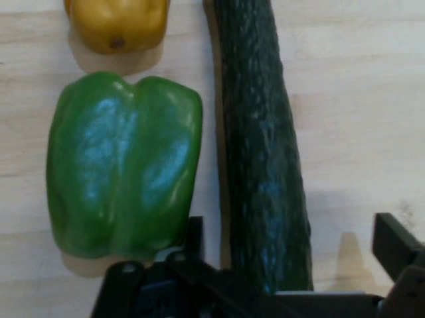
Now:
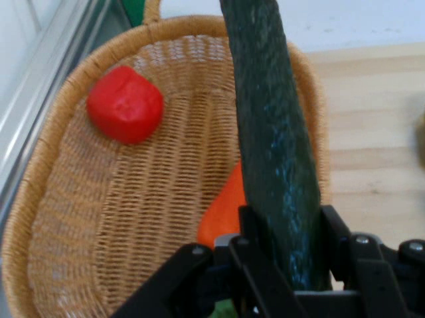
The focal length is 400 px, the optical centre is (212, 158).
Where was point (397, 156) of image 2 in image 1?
[42, 25]
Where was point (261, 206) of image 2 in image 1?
moved
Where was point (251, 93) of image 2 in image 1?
moved
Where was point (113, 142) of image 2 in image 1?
out of view
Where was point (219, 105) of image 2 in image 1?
out of view
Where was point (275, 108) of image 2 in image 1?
moved
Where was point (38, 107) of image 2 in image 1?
out of view
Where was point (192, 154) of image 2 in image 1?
out of view
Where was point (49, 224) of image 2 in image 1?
out of view
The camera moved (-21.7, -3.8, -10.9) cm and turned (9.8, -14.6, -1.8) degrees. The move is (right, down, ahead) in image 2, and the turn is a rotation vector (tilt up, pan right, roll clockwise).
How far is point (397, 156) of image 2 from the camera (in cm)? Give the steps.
In image 1: (42, 25)
Lens distortion: small
Corrected for the turn = (42, 25) rotated by (-9.8, 14.6, 1.8) degrees = (160, 101)
Disparity in x = 160 - 397 = -237 px
Pixels from centre = 160 - 212 = -52 px
Depth = (focal length * move right - pixels from centre * move ahead) / disparity = (400 * (-21.7) - (-52) * (-10.9)) / (-237) = (-8680 - 566.8) / (-237) = -9246.8 / (-237) = 39.0 cm
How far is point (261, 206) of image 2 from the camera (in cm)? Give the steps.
In image 1: it moved, so can't triangulate
Depth: about 16.1 cm
